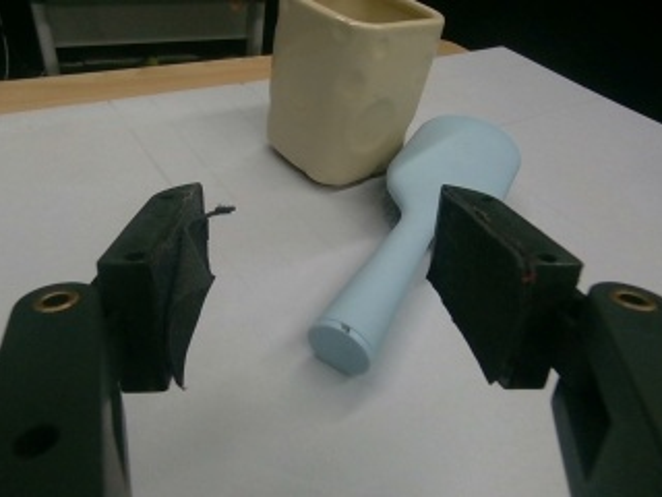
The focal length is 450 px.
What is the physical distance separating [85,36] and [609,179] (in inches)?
63.70

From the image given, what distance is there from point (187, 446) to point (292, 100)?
0.675 ft

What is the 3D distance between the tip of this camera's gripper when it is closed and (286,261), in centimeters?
14.5

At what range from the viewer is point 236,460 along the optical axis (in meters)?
0.168

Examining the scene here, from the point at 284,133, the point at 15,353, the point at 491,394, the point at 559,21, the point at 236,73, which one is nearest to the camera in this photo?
the point at 15,353

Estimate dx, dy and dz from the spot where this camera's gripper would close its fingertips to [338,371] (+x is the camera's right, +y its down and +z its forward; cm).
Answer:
(0.6, 6.1, 9.8)

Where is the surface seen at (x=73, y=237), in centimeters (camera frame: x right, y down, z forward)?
(-14.0, -0.6, 23.3)

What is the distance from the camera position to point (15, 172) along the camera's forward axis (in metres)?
0.261

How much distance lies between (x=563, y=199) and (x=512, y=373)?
0.314 m

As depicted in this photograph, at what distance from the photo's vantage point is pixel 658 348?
6.8cm

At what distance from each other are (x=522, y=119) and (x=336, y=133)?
0.268m

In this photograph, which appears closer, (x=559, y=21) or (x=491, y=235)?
(x=491, y=235)

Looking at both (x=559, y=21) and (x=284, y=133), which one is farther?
(x=559, y=21)

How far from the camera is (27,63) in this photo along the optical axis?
4.508 ft

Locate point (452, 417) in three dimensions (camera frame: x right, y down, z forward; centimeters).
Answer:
(5.3, 7.4, 20.1)

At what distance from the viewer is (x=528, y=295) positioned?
8.1cm

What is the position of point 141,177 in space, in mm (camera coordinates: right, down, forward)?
(-122, -46, 281)

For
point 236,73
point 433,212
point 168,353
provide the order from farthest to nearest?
point 236,73 > point 433,212 > point 168,353

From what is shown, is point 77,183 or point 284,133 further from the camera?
point 284,133

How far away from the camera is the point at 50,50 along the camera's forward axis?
52.51 inches

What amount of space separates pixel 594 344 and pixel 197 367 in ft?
0.524

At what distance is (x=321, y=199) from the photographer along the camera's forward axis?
0.984 ft

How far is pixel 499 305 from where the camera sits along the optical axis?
8.8 centimetres

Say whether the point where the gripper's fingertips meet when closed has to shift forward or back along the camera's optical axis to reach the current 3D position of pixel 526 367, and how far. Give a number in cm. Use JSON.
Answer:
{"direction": "back", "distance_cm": 2.1}

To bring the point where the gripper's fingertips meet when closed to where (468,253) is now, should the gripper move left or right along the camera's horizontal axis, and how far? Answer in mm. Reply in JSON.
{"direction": "right", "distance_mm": 32}

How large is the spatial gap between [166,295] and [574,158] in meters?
0.423

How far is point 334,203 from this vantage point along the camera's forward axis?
0.299 metres
